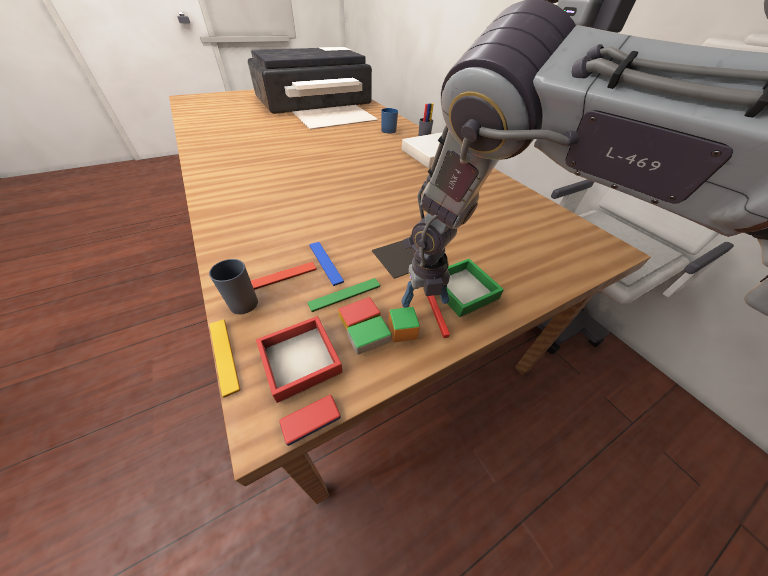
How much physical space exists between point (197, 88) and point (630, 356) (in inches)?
155.25

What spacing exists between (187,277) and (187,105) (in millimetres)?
1003

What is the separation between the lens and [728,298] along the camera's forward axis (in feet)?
3.734

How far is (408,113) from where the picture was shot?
2509 mm

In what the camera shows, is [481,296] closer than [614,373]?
Yes

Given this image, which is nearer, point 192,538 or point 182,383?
point 192,538

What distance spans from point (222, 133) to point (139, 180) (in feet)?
5.963

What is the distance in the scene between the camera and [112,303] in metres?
1.590

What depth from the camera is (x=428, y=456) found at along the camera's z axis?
1.131 meters

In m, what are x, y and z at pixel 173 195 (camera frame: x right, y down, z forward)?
(-1.760, -0.773, 2.392)

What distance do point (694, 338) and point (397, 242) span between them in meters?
1.456

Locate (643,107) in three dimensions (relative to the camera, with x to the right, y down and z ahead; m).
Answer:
(0.149, -0.104, 0.164)

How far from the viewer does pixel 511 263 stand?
2.639ft

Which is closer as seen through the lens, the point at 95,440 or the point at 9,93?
the point at 95,440

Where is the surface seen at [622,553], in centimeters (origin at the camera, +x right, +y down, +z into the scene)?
(79.7, 88.7, 95.6)

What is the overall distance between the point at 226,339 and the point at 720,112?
695mm

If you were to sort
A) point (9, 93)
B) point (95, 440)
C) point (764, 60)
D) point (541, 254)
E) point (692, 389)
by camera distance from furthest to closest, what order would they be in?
point (9, 93), point (692, 389), point (95, 440), point (541, 254), point (764, 60)

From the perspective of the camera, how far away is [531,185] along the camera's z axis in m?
1.717

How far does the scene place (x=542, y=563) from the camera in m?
0.931

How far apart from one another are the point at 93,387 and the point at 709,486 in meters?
2.562

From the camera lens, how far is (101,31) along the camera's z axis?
86.84 inches

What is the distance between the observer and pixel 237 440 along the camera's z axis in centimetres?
46.9

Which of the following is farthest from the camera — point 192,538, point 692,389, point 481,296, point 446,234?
point 692,389
